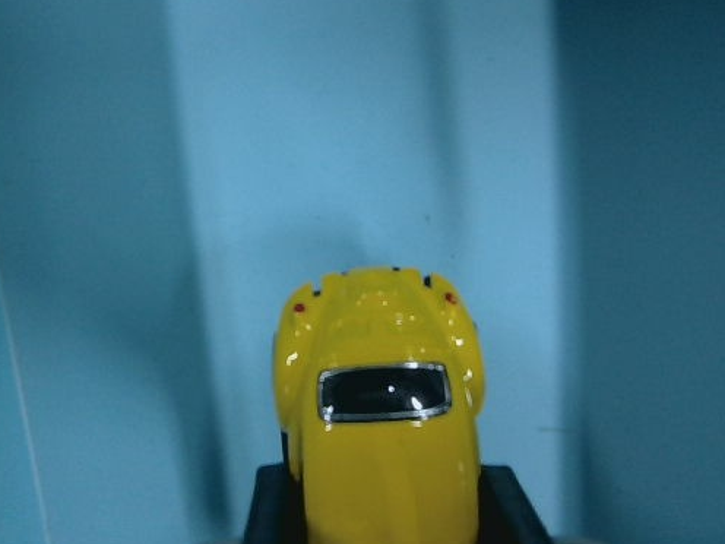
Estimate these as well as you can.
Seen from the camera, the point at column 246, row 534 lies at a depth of 12.6 cm.
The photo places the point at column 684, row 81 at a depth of 16.9 cm.
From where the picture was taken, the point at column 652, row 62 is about 16.8 cm away.
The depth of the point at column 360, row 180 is 17.8 cm.
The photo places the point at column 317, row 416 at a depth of 13.4 cm.
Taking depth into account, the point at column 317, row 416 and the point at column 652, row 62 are 11.9 cm apart.
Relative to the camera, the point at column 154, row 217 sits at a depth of 18.2 cm.
